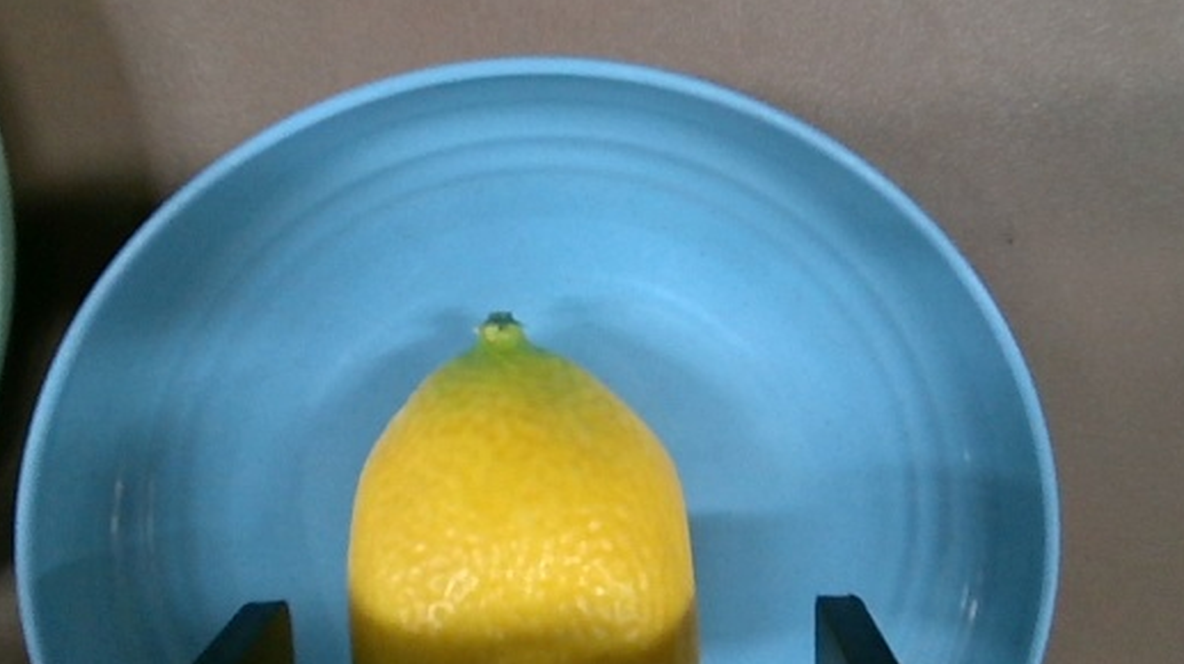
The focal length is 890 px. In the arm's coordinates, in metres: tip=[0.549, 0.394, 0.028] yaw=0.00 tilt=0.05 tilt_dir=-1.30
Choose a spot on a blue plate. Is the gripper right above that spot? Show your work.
Blue plate: pixel (839, 330)
Spot straight below the gripper: (556, 610)
Offset right in the image ≈ 0.054 m
Offset up in the image ≈ 0.049 m
Image right, in the arm's axes = (cos(yaw), sin(yaw)) = (cos(0.00), sin(0.00)) = (1.000, 0.000)
Image up, in the arm's axes = (-sin(yaw), cos(yaw)) = (0.000, 1.000)
Move = offset right · image right + offset up · image up = 0.054 · (1.000, 0.000) + 0.049 · (0.000, 1.000) = (0.054, 0.049) m
New position = tip + move = (0.549, 0.394) + (0.054, 0.049) = (0.603, 0.443) m
Distance to move = √(0.054² + 0.049²) = 0.073 m
Lined up (within 0.02 m)? 0.073 ≥ 0.02, so no
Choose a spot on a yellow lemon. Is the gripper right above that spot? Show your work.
Yellow lemon: pixel (523, 605)
Spot straight below the gripper: (556, 610)
Offset right in the image ≈ -0.004 m
Offset up in the image ≈ 0.018 m
Image right, in the arm's axes = (cos(yaw), sin(yaw)) = (cos(0.00), sin(0.00)) = (1.000, 0.000)
Image up, in the arm's axes = (-sin(yaw), cos(yaw)) = (0.000, 1.000)
Move = offset right · image right + offset up · image up = -0.004 · (1.000, 0.000) + 0.018 · (0.000, 1.000) = (-0.004, 0.018) m
New position = tip + move = (0.549, 0.394) + (-0.004, 0.018) = (0.545, 0.412) m
Distance to move = √((-0.004)² + 0.018²) = 0.018 m
Lined up (within 0.02 m)? 0.018 < 0.02, so yes
